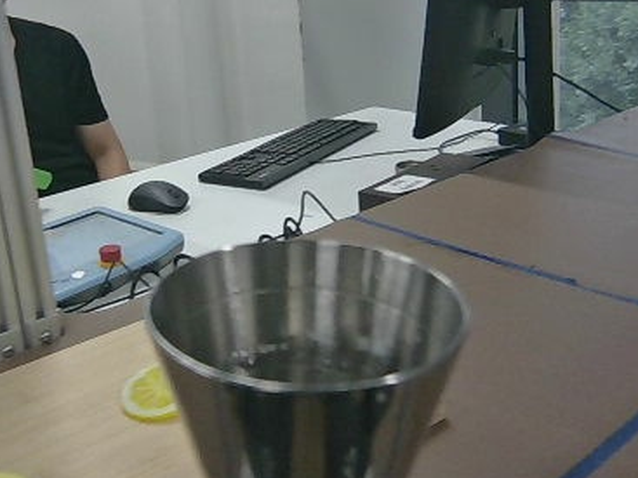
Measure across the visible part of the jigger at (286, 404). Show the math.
Physical size ~ 3.7 cm
Opposite edges: (179, 404), (435, 404)
Apparent size = 435 - 179 = 256 px
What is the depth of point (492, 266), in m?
0.715
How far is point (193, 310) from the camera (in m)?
0.140
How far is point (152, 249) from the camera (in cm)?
103.2
